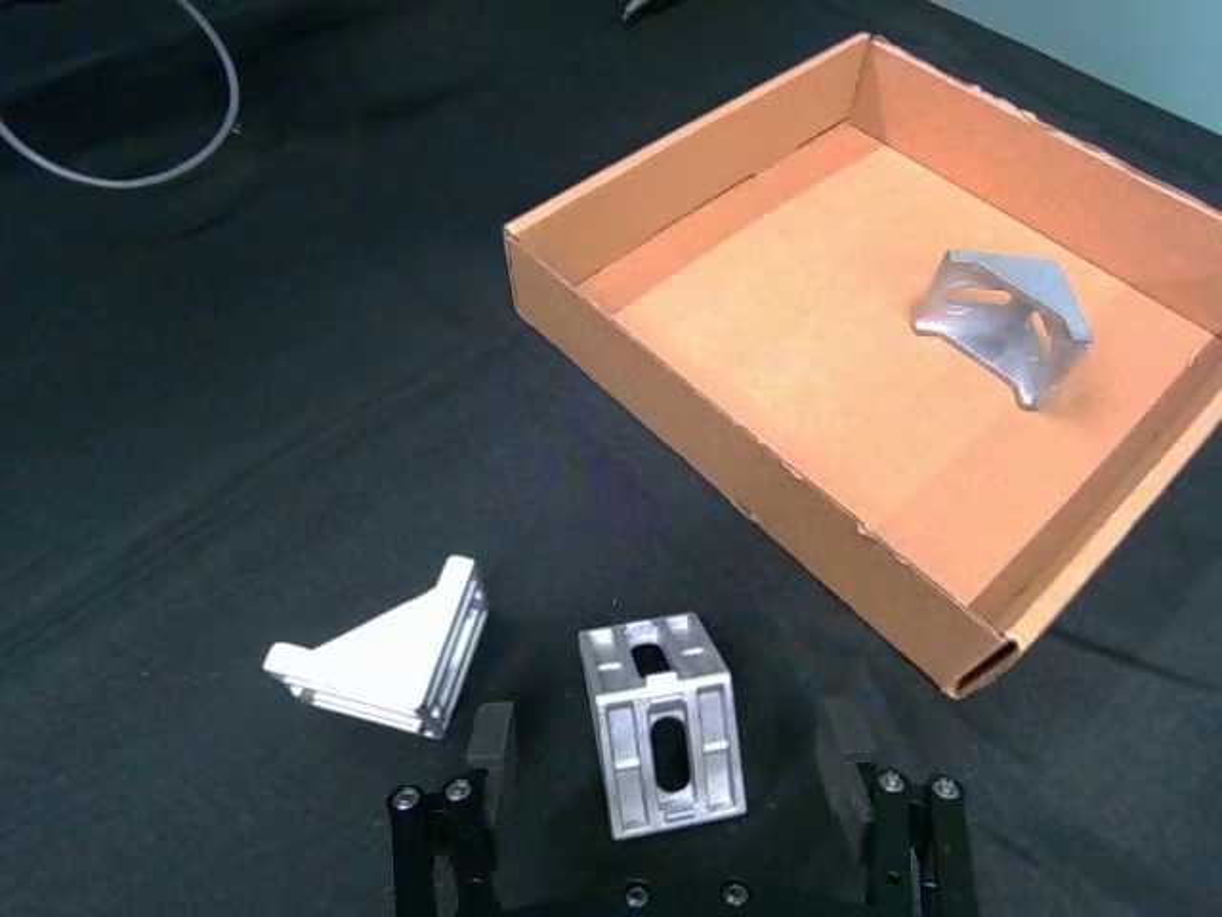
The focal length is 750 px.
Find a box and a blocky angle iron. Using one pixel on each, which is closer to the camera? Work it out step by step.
Box: at (726, 432), depth: about 22.0 cm
Blocky angle iron: at (663, 726), depth: about 18.8 cm
Comparison: 18.8 < 22.0
Answer: blocky angle iron
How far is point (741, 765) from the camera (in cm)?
18.7
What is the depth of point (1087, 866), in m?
0.188
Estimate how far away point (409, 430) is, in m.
0.256
